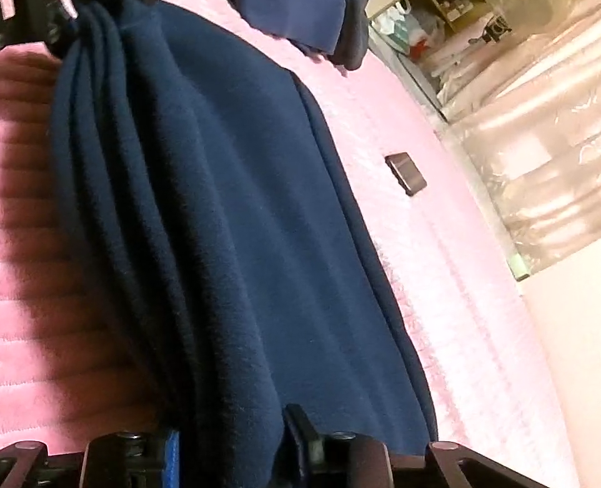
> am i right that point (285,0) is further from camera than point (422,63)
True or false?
false
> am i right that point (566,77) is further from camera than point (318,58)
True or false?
true
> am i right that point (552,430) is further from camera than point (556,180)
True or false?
false
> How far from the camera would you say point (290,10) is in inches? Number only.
24.9
